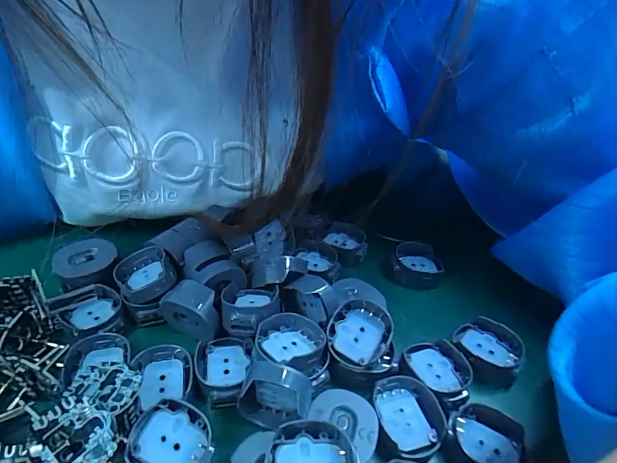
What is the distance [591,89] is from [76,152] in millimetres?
221

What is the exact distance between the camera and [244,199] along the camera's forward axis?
8.37 inches

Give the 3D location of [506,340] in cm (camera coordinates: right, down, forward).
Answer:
(8.8, 4.9, 18.0)

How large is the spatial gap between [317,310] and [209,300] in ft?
0.16

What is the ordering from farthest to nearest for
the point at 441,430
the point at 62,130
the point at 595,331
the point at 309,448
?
the point at 62,130, the point at 441,430, the point at 309,448, the point at 595,331

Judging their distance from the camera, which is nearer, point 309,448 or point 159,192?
point 309,448

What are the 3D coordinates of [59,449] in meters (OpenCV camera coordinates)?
(-0.074, 0.065, 0.111)

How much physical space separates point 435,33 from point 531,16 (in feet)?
0.11

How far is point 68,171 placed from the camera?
0.19 metres

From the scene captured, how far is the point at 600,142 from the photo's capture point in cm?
16.4

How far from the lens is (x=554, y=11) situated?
14.8cm

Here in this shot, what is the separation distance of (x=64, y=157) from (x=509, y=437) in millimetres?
224

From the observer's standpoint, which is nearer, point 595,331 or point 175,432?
point 595,331

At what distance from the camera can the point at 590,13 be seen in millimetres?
149

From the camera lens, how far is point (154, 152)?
0.633ft

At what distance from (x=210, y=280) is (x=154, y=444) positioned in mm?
66

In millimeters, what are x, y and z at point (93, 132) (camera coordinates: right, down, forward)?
(-102, -47, 179)

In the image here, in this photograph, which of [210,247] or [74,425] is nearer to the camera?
[74,425]

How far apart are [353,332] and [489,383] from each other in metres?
0.06

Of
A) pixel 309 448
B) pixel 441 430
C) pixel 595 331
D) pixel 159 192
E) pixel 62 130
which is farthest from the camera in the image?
pixel 159 192

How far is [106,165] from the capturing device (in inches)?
7.46

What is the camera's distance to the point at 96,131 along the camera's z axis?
0.18m

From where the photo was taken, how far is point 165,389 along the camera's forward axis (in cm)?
14.9
